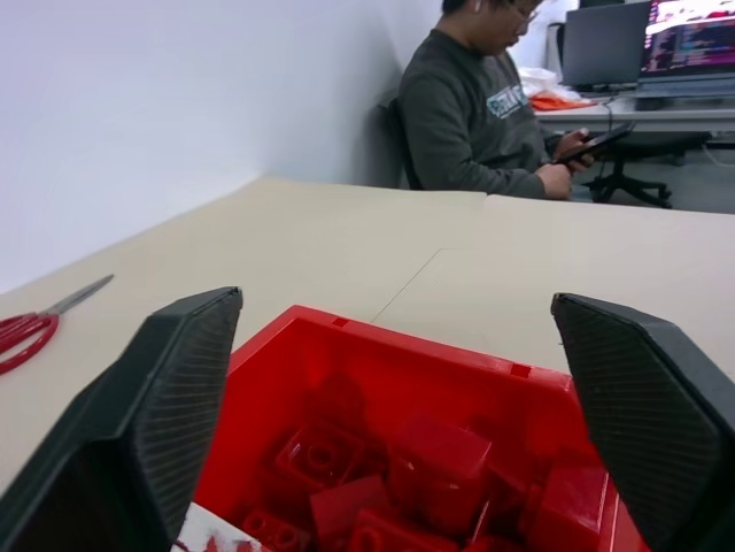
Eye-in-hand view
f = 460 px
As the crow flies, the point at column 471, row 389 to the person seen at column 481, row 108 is 87.7 centimeters.
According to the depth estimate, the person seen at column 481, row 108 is 95.7 centimeters from the camera.
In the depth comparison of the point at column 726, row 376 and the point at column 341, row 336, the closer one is the point at column 726, row 376.
